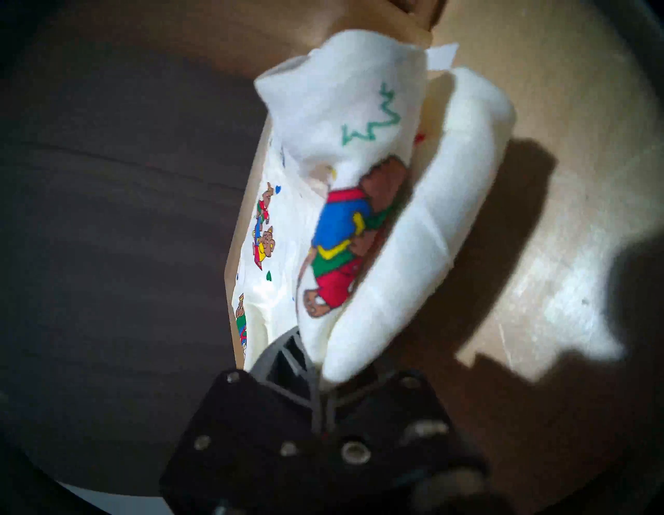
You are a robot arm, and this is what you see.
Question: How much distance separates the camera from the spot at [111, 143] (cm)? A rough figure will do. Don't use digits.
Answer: seventy-one centimetres

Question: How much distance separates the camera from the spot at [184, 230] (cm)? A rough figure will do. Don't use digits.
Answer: ninety-four centimetres

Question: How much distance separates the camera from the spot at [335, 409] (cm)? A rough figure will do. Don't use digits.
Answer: seven centimetres

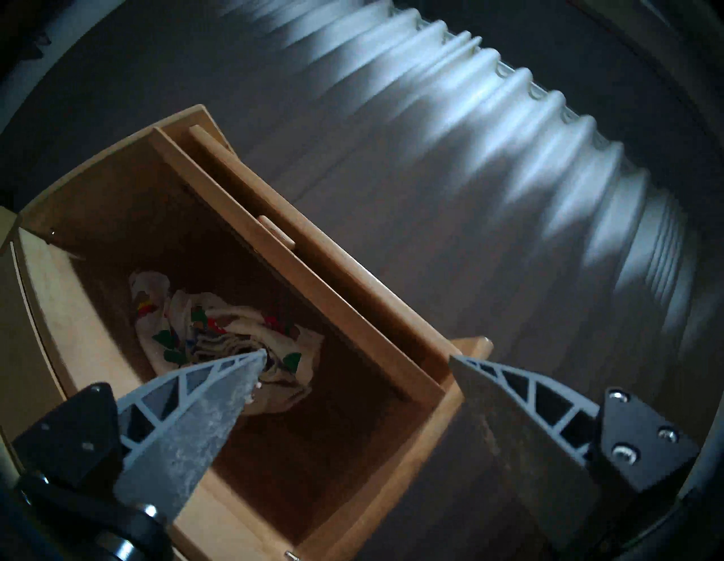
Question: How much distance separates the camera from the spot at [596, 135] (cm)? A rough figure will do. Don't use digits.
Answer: one hundred thirty centimetres

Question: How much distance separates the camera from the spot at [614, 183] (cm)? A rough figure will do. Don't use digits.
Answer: one hundred twenty-three centimetres

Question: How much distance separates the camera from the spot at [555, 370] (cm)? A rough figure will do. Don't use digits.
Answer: ninety-seven centimetres

